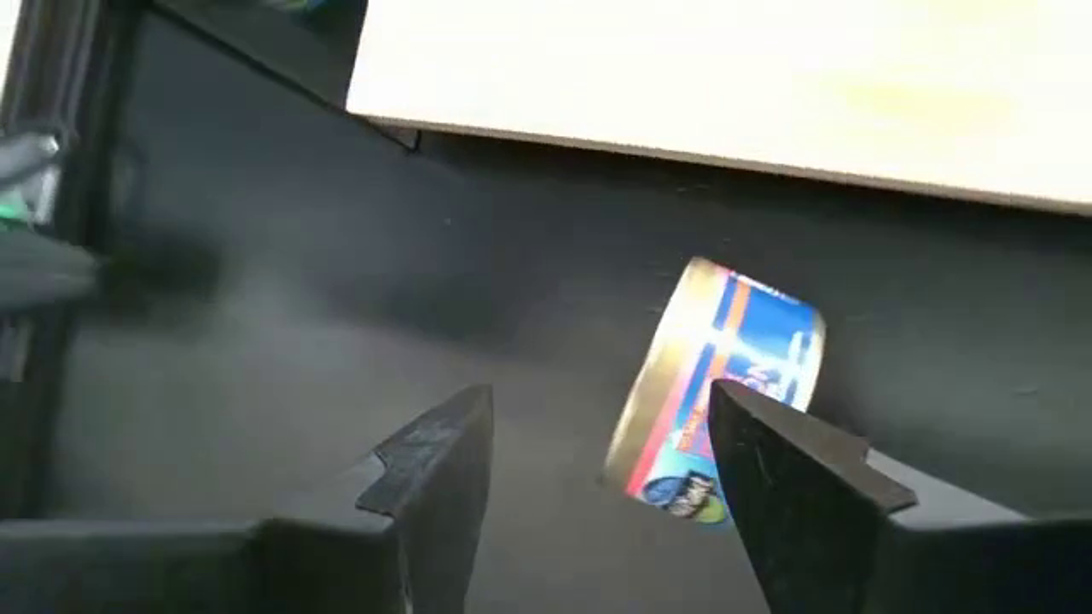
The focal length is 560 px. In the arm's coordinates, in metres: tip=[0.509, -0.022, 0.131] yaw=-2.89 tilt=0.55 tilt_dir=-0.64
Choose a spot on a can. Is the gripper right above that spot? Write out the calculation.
Can: at (741, 333)
Where the gripper would land: (656, 385)
Gap right in the picture ≈ 0.022 m
Gap up in the picture ≈ 0.014 m
Picture right, in the arm's axes = (cos(yaw), sin(yaw)) = (cos(-2.89), sin(-2.89)) = (-0.969, -0.249)
Picture up, in the arm's axes = (-sin(yaw), cos(yaw)) = (0.249, -0.969)
Move = gap right * picture right + gap up * picture up = 0.022 * (-0.969, -0.249) + 0.014 * (0.249, -0.969) = (-0.018, -0.019) m
New position = tip + move = (0.509, -0.022) + (-0.018, -0.019) = (0.491, -0.041) m
Length of the move = sqrt((-0.018)^2 + (-0.019)^2) = 0.026 m
Lined up (within 0.02 m)? 0.026 >= 0.02, so no
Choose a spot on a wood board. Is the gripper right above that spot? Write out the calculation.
Wood board: at (908, 94)
Where the gripper would land: (656, 385)
Gap right in the picture ≈ 0.073 m
Gap up in the picture ≈ 0.090 m
Picture right, in the arm's axes = (cos(yaw), sin(yaw)) = (cos(-2.89), sin(-2.89)) = (-0.969, -0.249)
Picture up, in the arm's axes = (-sin(yaw), cos(yaw)) = (0.249, -0.969)
Move = gap right * picture right + gap up * picture up = 0.073 * (-0.969, -0.249) + 0.090 * (0.249, -0.969) = (-0.048, -0.105) m
New position = tip + move = (0.509, -0.022) + (-0.048, -0.105) = (0.461, -0.127) m
Length of the move = sqrt((-0.048)^2 + (-0.105)^2) = 0.115 m
Lined up (within 0.02 m)? 0.115 >= 0.02, so no
